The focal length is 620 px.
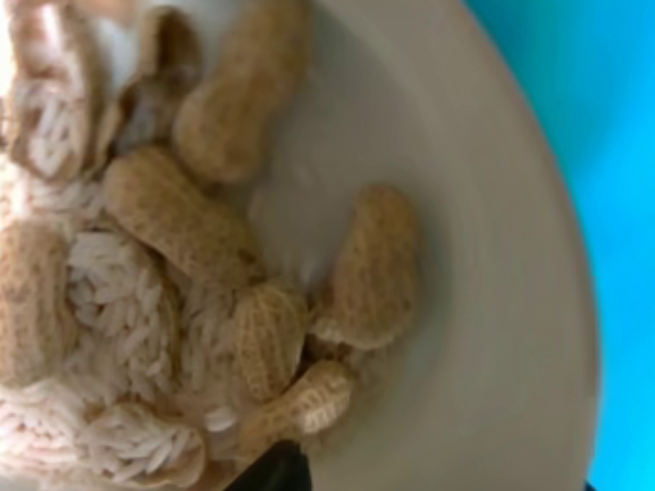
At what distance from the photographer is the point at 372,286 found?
0.09 metres

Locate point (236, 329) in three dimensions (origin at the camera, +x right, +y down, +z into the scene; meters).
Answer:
(-0.014, 0.013, 0.100)

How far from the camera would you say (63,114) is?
9.8cm

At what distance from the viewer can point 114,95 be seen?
98mm

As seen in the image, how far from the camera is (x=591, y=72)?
89 mm

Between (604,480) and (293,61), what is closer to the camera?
(293,61)

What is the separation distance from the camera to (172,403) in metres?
0.11

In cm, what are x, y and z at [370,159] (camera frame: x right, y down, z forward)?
(0.7, -1.3, 9.3)

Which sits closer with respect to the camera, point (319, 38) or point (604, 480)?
point (319, 38)

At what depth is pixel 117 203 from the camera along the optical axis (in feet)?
0.32

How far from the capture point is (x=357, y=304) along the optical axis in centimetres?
9.3

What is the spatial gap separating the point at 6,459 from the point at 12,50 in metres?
0.07

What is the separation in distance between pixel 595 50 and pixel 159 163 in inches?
2.67

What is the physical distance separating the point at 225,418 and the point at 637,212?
0.08 metres

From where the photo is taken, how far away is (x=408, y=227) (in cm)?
9.2

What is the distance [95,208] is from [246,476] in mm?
49

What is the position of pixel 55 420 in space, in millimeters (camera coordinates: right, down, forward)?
(-46, 30, 112)

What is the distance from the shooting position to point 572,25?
0.09m
